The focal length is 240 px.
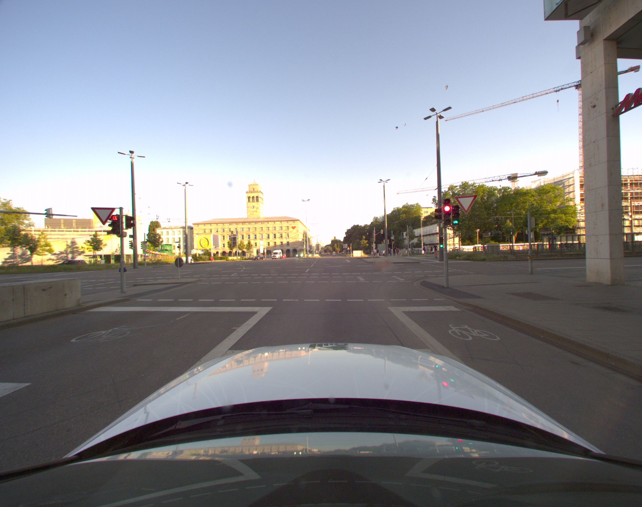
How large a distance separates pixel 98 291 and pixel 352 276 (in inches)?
482

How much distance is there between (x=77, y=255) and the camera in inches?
2362

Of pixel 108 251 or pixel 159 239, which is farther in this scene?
pixel 108 251

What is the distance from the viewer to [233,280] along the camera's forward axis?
1348 centimetres

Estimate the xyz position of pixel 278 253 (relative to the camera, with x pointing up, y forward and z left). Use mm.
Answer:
(-523, 71377, 13860)

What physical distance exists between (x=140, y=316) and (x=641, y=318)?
36.8 ft

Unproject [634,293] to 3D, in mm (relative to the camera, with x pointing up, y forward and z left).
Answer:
(-1254, 7331, -9436)

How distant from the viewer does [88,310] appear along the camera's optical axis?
6.52 meters

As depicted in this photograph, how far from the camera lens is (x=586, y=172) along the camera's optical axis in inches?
385

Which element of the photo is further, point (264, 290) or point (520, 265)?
point (520, 265)

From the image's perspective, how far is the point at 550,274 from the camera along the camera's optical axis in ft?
42.0

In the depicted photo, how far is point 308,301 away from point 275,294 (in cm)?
182

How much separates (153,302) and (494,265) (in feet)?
72.7

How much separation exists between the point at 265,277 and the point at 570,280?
1497cm

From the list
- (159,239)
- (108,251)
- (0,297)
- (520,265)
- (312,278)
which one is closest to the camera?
(0,297)

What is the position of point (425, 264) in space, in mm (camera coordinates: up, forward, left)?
(-1099, 20990, -8708)

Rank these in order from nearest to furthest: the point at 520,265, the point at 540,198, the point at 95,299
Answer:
the point at 95,299 → the point at 520,265 → the point at 540,198

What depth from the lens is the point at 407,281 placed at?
39.9 ft

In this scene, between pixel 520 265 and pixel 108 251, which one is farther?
pixel 108 251

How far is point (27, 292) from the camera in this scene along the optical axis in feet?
18.2

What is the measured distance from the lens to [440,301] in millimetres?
7334

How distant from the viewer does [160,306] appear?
7.03 meters

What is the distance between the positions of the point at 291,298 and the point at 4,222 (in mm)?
122524
